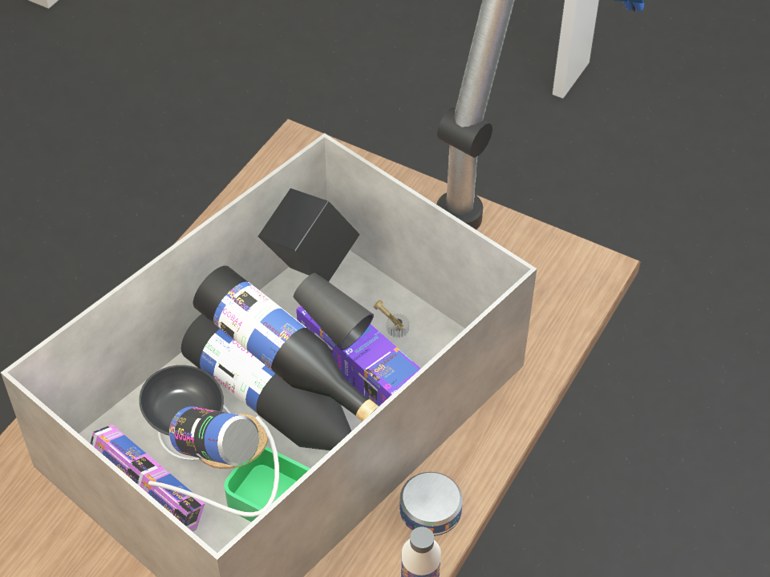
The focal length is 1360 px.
At what distance from the camera does the surface at x=93, y=320 appear? Answer in metres. Roughly is fine. Leave out the unit.
Answer:
1.8
What's the 3D distance the bottle at pixel x=420, y=554 to the surface at x=117, y=382? Answer in metres. Roughly is fine. Leave out the unit.
Answer:
0.5
Say the depth of the can at pixel x=431, y=502. Answer in metres. Roughly is fine. Leave out the unit.
Answer:
1.8
The bolt at pixel x=387, y=313 — depth? Answer in metres. Roughly is fine. Leave out the unit.
Answer:
2.0
what is distance of the bottle at pixel x=420, y=554 to the camera
Answer in metres. Roughly is fine. Leave out the unit.
Answer:
1.7
I'm wondering how far the can at pixel x=431, y=502 is from the bolt at pixel x=387, y=313. Answer in metres. Roughly is fine. Leave out the unit.
Answer:
0.3
Could you tell me how far apart the surface at x=426, y=244 and the surface at x=331, y=534 really are? Answer in metres. Roughly is fine. Leave out the unit.
Answer:
0.5
